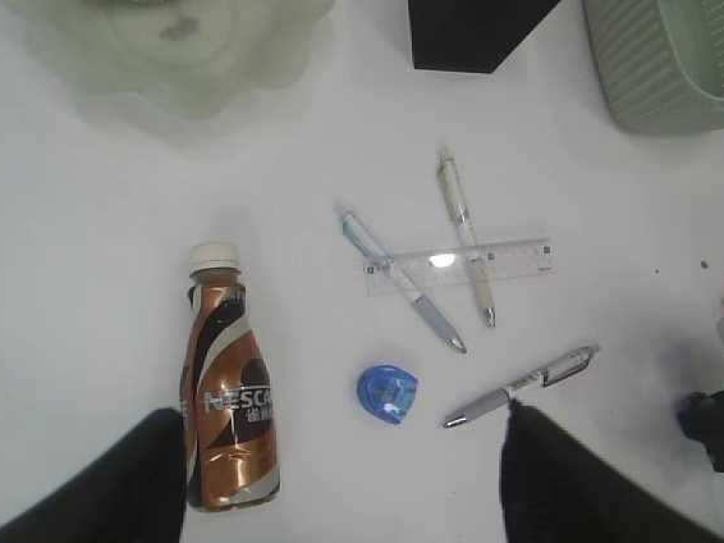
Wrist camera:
Input: From this photo, how wide is the coffee bottle, in m? Tell me briefly.
Output: A gripper closing on the coffee bottle needs an opening of about 0.053 m.
Input: Check the length of the coffee bottle. Measure in m. Tell me briefly.
Output: Along its longest axis, the coffee bottle measures 0.162 m.
Input: What is the distance between the camera and the coffee bottle, in m? Tell me briefly.
Output: From where the picture was taken, the coffee bottle is about 0.377 m away.
